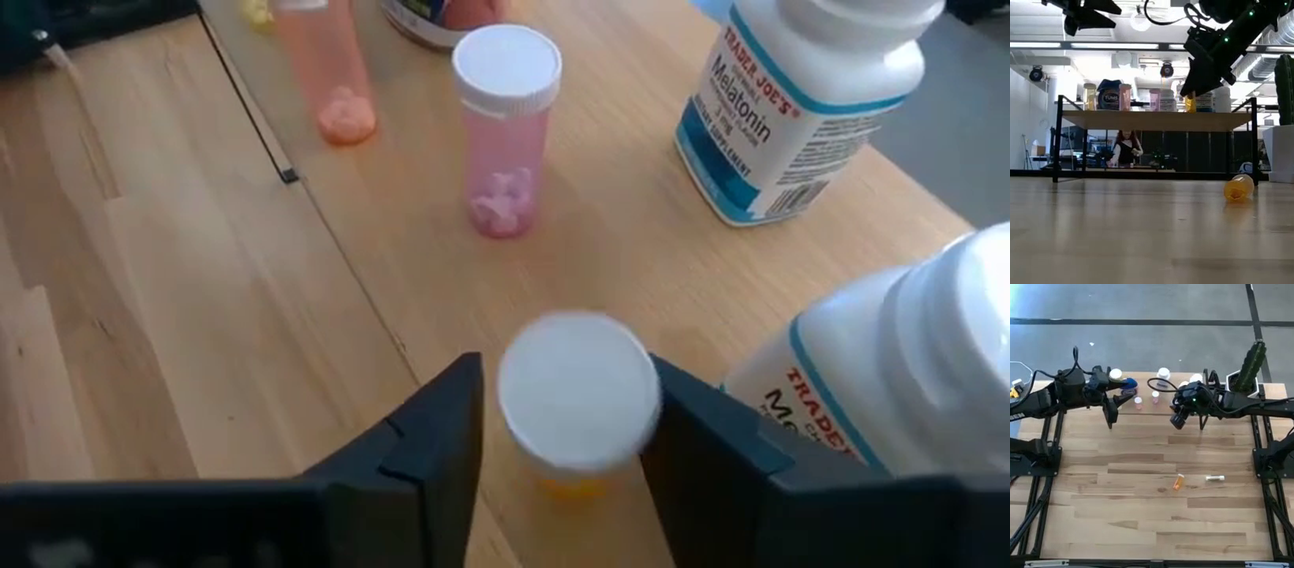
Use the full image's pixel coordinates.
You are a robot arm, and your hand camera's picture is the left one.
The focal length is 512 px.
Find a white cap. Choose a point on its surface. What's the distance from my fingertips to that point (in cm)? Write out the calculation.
Where the fingertips would meet: at (564, 370), depth ≈ 10.9 cm
White cap: at (576, 393), depth ≈ 8.3 cm
Ahead = object depth - fingertip depth = 8.3 - 10.9 = -2.6 cm
Right of the fingertips ≈ -0.1 cm
Down from the fingertips ≈ -0.1 cm
Distance = √(ahead² + right² + down²) = √((-2.6)² + (-0.1)² + (-0.1)²) = 2.6 cm
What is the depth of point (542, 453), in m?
0.079
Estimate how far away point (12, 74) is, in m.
0.394
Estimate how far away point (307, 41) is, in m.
0.150
